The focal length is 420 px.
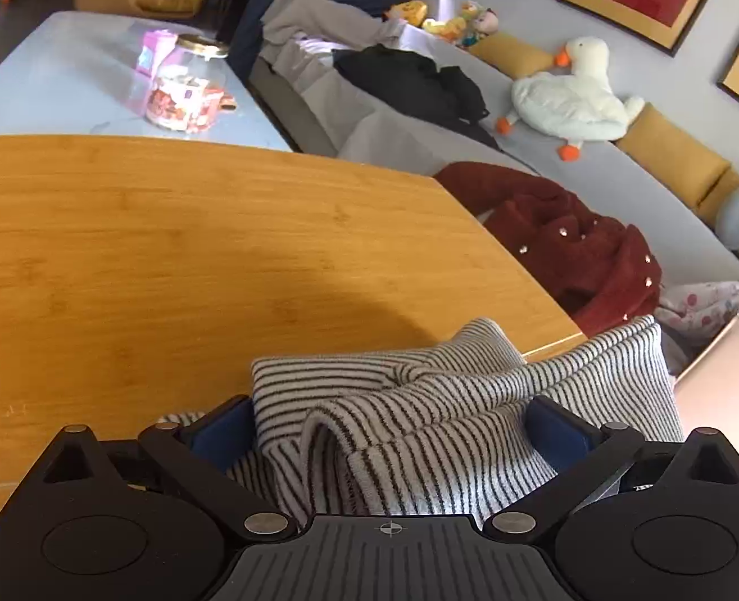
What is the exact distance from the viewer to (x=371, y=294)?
0.900 ft

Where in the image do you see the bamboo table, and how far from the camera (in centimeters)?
[163,266], 20.7 centimeters

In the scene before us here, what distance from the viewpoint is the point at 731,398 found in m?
0.54

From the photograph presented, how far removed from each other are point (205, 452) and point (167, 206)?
0.19 meters

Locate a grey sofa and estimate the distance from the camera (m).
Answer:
(585, 176), 1.323 m

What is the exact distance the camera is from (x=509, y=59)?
161.4 cm

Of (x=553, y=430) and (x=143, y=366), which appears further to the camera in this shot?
(x=143, y=366)

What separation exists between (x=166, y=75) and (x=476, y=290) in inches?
21.34

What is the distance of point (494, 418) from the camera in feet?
0.42

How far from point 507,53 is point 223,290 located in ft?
6.38

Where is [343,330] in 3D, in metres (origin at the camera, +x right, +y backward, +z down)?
(-0.015, -0.236, 0.017)

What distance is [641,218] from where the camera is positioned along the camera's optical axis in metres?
1.19

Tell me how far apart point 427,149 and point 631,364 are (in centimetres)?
100.6

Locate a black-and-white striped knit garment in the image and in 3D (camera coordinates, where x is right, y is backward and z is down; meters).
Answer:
[444, 389], at (0.026, -0.143, 0.031)

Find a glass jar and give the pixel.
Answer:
[186,86]

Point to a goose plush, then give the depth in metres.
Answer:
(574, 91), 1.362 metres

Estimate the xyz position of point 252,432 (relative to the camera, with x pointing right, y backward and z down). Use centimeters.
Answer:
(-3.8, -12.7, 4.2)

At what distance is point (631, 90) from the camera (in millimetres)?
1335

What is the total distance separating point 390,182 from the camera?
0.44 meters

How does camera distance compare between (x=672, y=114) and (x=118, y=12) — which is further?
(x=118, y=12)

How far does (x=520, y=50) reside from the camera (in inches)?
62.81

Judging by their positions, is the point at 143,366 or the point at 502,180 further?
the point at 502,180

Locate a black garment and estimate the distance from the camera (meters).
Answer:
[416,80], 1.284 meters
